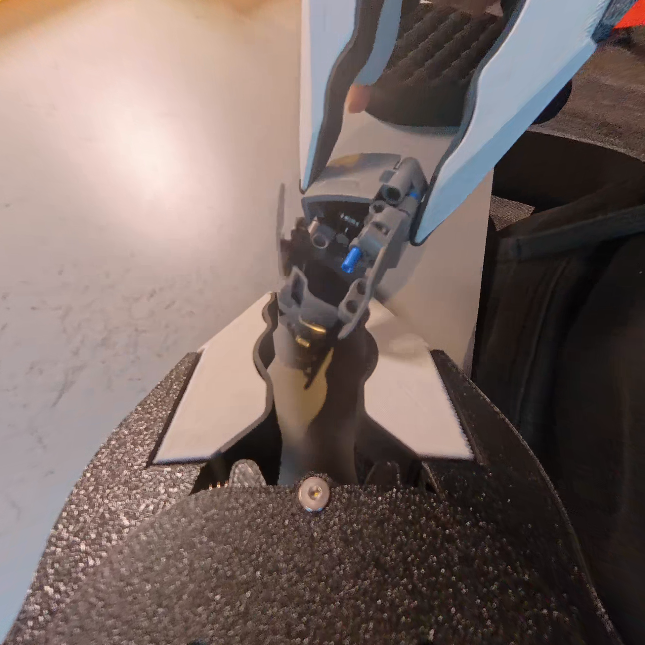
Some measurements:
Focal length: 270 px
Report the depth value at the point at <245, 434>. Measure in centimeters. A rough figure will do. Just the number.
7
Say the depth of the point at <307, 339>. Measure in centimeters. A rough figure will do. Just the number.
12
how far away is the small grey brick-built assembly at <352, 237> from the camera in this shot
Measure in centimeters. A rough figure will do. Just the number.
10
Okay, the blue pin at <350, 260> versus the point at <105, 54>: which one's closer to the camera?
blue pin at <350, 260>
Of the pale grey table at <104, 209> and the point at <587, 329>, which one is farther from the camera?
pale grey table at <104, 209>
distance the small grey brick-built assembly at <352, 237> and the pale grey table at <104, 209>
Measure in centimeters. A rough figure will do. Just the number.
18
